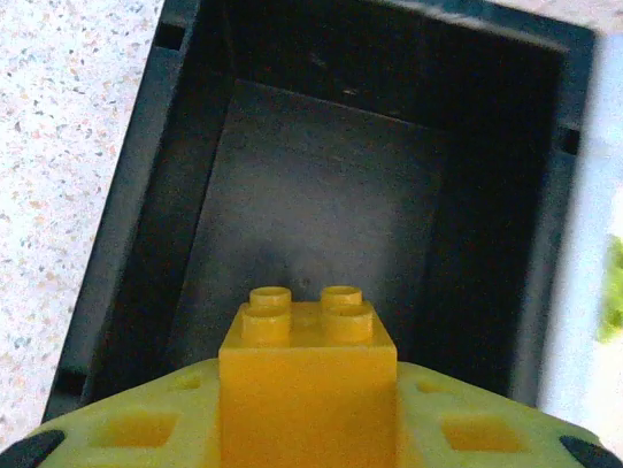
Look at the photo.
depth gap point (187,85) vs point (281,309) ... 0.035 meters
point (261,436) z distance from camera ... 0.079 meters
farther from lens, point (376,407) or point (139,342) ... point (139,342)
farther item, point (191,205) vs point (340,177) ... point (340,177)
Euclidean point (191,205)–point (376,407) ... 0.111 meters
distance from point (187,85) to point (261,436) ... 0.093 meters
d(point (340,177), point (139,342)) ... 0.103 meters
